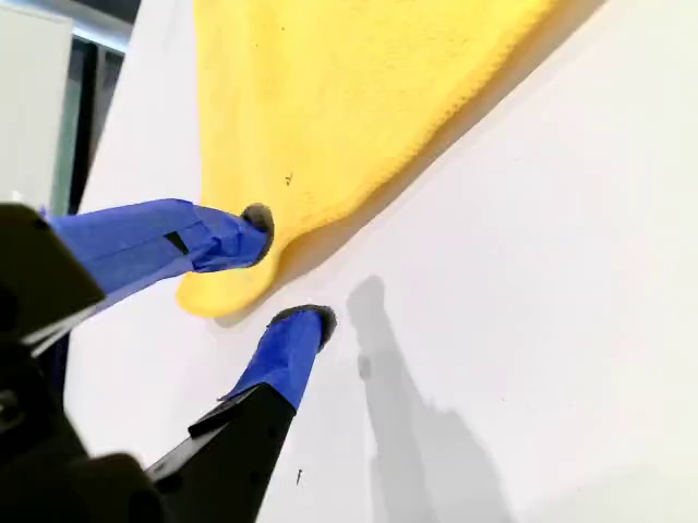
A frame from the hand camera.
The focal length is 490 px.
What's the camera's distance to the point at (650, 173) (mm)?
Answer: approximately 99 mm
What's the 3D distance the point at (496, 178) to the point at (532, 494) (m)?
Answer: approximately 0.075 m
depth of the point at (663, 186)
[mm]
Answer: approximately 97 mm
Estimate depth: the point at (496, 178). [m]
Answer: approximately 0.128 m
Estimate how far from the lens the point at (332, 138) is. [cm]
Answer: approximately 17.1 cm
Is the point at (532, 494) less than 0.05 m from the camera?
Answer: no
